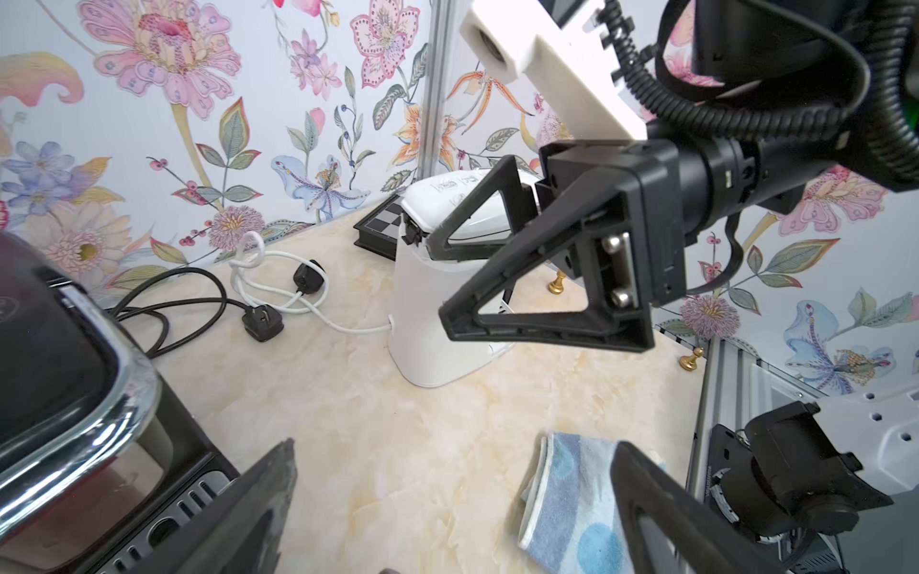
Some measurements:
**Question:** Would the gripper have to move left or right to meet the cloth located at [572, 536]?
**Answer:** right

**Question:** Am I to the right of the black plug located at [263, 324], meaning I should slide left? Return a boolean.
**Answer:** true

**Question:** How much reach is still needed along the approach axis to get level with the black plug located at [263, 324] in cm? Digits only.
**Answer:** 30.0

